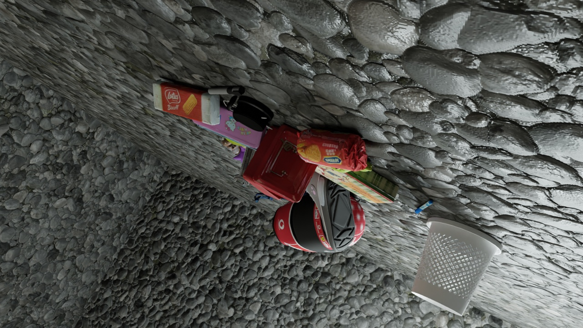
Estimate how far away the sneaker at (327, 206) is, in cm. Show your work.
Edges: (315, 172), (347, 247)
Real size parallel to the image plane ≈ 23.0 cm
Apparent size = sqrt((347 - 315)^2 + (247 - 172)^2) = 82 px
Focal length ≈ 420 px
Distance = focal length * real size / apparent size = 420 * 23.0 / 82 = 117.8 cm
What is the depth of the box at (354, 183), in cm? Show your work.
Edges: (320, 165), (386, 203)
Real size parallel to the image plane ≈ 18.5 cm
Apparent size = sqrt((386 - 320)^2 + (203 - 165)^2) = 76 px
Distance = focal length * real size / apparent size = 420 * 18.5 / 76 = 102.2 cm
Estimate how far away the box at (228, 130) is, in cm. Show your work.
Edges: (194, 120), (257, 148)
Real size parallel to the image plane ≈ 18.2 cm
Apparent size = sqrt((257 - 194)^2 + (148 - 120)^2) = 69 px
Distance = focal length * real size / apparent size = 420 * 18.2 / 69 = 110.8 cm
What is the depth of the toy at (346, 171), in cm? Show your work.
Edges: (333, 170), (370, 160)
Real size parallel to the image plane ≈ 8.4 cm
Apparent size = sqrt((370 - 333)^2 + (170 - 160)^2) = 38 px
Distance = focal length * real size / apparent size = 420 * 8.4 / 38 = 92.8 cm
